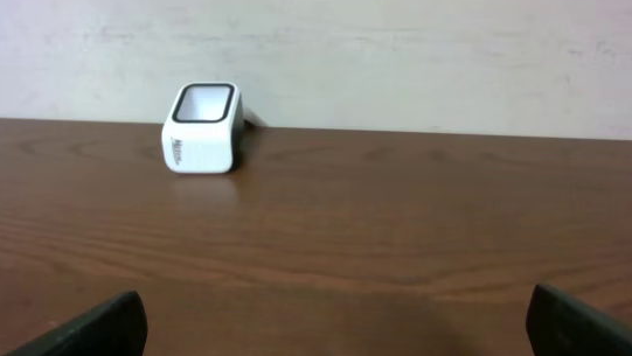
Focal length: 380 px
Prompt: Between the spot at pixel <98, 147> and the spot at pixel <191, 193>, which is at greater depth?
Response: the spot at pixel <98, 147>

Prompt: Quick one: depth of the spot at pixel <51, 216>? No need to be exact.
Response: 16 in

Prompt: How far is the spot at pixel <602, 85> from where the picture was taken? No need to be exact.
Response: 20 in

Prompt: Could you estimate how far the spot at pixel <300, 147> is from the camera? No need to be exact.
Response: 22 in

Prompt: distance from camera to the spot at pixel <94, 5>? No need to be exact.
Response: 22 in

